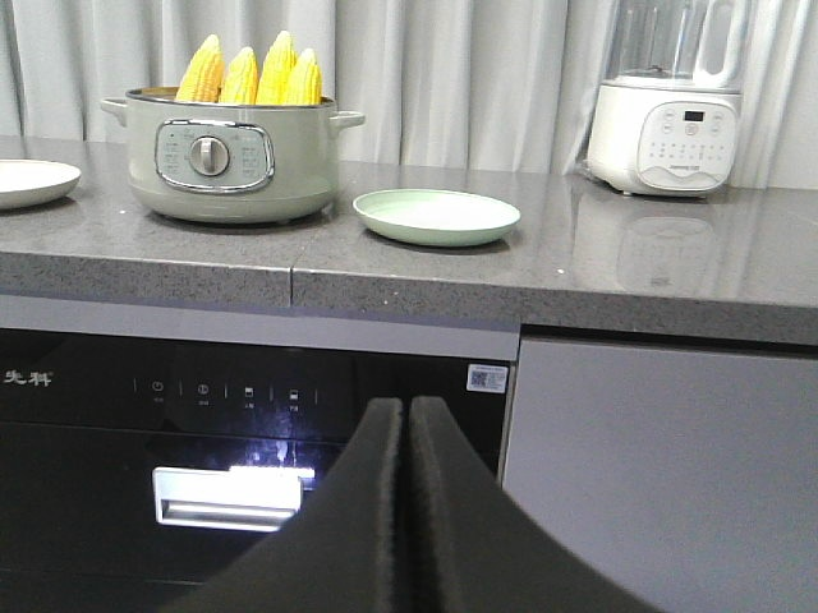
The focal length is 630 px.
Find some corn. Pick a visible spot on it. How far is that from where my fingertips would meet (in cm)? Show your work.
Where the fingertips would meet: pixel (408, 445), depth: about 12.0 cm
Corn: pixel (206, 69), depth: about 79.6 cm
Ahead = object depth - fingertip depth = 79.6 - 12.0 = 67.6 cm
Right of the fingertips: about -25.3 cm
Down from the fingertips: about -30.4 cm
Total distance = sqrt(ahead^2 + right^2 + down^2) = sqrt(67.6^2 + (-25.3)^2 + (-30.4)^2) = 78.3 cm
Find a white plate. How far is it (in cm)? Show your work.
Position in the image: (432, 217)
Edges: (361, 217), (519, 217)
Apparent size = 519 - 361 = 158 px
Physical size: about 18.5 cm
Depth = focal length * physical size / apparent size = 630 * 18.5 / 158 = 73.8 cm
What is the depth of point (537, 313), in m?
0.61
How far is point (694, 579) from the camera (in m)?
0.72
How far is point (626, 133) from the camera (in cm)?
98.7
